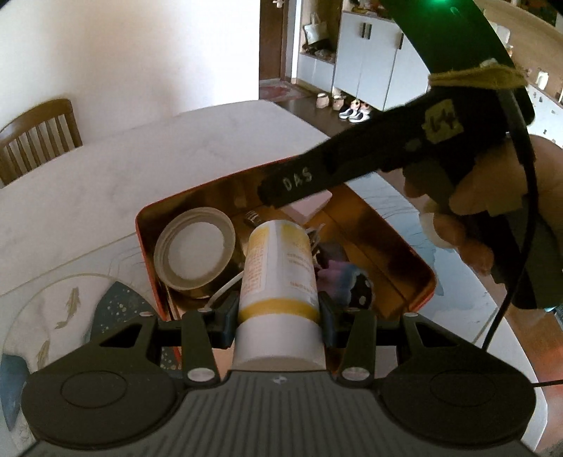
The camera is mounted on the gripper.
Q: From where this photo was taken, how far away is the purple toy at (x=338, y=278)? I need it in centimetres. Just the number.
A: 17.6
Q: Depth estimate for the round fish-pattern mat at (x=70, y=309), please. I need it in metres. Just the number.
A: 0.195
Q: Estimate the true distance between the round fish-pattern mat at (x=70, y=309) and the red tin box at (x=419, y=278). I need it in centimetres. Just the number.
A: 32.2
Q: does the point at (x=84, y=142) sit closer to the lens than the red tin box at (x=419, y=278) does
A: No.
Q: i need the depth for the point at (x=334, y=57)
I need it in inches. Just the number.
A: 82.2
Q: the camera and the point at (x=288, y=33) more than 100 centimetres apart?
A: Yes.
